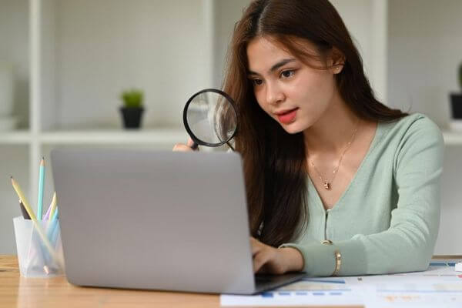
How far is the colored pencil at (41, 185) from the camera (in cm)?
215.3
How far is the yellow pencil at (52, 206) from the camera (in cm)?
213.1
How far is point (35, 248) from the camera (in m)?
2.100
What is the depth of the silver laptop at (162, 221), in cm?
189.0
